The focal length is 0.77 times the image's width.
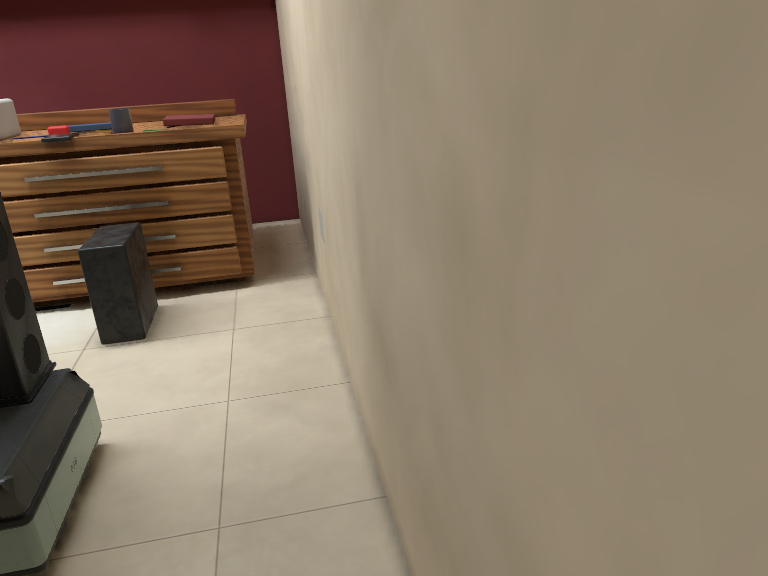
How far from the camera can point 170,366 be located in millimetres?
2266

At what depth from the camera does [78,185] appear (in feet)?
8.82

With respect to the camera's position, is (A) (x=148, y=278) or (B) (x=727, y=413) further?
(A) (x=148, y=278)

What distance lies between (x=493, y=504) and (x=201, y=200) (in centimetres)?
247.2

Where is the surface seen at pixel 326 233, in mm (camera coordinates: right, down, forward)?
(-220, -209, 2276)

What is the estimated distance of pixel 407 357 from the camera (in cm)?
101.8

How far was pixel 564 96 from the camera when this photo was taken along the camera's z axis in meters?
0.39

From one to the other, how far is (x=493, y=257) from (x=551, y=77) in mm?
190

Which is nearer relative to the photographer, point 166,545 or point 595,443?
point 595,443

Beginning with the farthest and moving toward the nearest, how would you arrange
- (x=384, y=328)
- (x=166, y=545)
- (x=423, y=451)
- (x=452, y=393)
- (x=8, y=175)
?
1. (x=8, y=175)
2. (x=166, y=545)
3. (x=384, y=328)
4. (x=423, y=451)
5. (x=452, y=393)

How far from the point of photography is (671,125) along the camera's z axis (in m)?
0.29

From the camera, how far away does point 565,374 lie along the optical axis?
438 millimetres

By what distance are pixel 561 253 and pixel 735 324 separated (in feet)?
0.53

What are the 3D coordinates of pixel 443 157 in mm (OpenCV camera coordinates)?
(67, -147, 668)

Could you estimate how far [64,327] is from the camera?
8.795 feet

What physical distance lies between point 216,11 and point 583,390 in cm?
397.6

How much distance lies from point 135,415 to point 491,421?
65.01 inches

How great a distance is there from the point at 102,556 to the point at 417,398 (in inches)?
36.84

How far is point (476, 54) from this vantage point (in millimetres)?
531

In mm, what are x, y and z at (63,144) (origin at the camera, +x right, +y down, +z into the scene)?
(-1412, -632, 2619)

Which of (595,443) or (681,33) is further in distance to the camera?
(595,443)

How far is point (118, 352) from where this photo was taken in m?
2.41

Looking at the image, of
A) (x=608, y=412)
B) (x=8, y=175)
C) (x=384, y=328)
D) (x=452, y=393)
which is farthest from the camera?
(x=8, y=175)
